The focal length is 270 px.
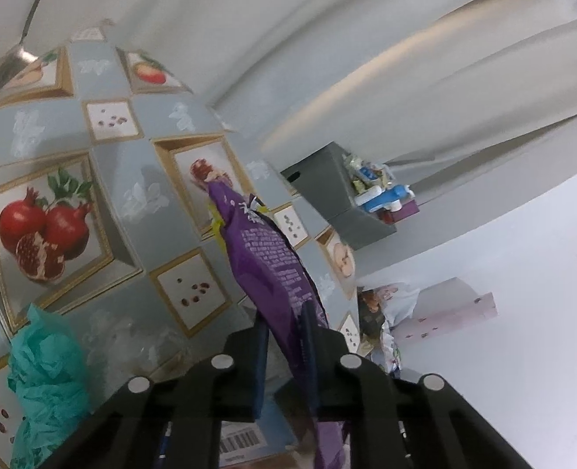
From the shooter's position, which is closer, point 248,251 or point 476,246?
point 248,251

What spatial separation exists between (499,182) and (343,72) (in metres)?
1.019

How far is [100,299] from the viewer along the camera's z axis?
0.559ft

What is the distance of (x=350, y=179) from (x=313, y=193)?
0.162m

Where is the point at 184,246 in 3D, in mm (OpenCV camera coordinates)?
(-104, 11, 257)

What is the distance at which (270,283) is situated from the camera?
0.116 metres

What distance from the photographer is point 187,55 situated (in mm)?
762

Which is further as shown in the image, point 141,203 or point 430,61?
point 430,61

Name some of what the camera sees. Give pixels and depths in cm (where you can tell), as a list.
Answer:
- table (128,170): 23.6 cm
- barcoded blue packet (255,438): 10.3 cm
- crumpled teal paper (47,385)
- grey bin (336,197): 100.4 cm
- purple snack bag (277,267)

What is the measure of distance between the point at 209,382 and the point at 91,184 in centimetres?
22.3

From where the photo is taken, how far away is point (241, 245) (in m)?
0.118

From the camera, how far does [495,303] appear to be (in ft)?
4.324

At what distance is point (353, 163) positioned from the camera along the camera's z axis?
1.065 m

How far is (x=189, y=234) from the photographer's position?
268mm

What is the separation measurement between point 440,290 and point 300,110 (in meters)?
1.477

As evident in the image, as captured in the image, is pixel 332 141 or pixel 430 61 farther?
pixel 332 141

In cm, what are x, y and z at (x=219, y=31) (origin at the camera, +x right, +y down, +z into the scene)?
(-22.6, -69.0, 70.7)

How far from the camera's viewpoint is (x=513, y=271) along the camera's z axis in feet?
4.299
